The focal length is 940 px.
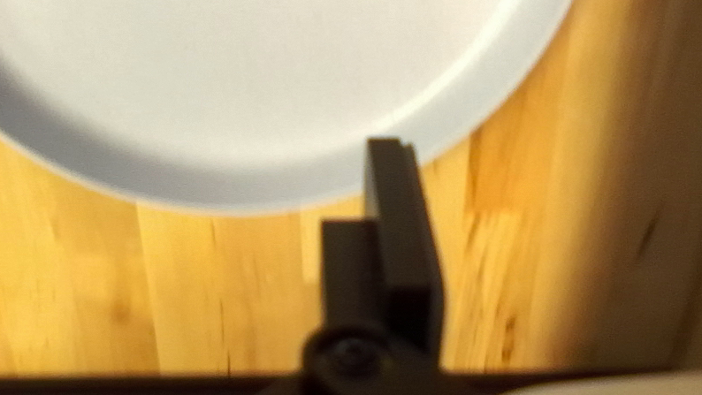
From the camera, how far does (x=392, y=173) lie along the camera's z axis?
0.131 meters

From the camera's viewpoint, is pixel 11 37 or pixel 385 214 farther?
pixel 11 37

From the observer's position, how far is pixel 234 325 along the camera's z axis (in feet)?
1.445

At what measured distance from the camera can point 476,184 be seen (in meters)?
0.402

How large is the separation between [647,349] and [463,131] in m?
0.173

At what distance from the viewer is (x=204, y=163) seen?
0.381m

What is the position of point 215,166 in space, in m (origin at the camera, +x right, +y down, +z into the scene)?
(-0.056, -0.013, 0.381)

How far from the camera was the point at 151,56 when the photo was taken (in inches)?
14.07

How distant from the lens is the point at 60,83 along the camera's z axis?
362 mm

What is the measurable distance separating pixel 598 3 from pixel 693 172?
0.092m

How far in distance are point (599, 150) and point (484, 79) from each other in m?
0.070

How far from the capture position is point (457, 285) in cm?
43.3

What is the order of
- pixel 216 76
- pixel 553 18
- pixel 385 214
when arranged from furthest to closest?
pixel 216 76 → pixel 553 18 → pixel 385 214

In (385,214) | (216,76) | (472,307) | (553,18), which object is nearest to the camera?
(385,214)

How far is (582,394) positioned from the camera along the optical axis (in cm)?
7.9

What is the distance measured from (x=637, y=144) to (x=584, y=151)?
2.2cm

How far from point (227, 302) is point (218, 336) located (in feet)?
0.070

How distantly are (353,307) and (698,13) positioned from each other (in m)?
0.291

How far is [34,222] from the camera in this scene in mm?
402

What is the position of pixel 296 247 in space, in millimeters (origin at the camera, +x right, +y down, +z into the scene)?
(-24, 22, 417)

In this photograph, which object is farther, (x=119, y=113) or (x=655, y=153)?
(x=655, y=153)

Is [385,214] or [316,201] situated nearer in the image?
[385,214]

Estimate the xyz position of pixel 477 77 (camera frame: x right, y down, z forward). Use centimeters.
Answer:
(4.8, -4.6, 35.9)
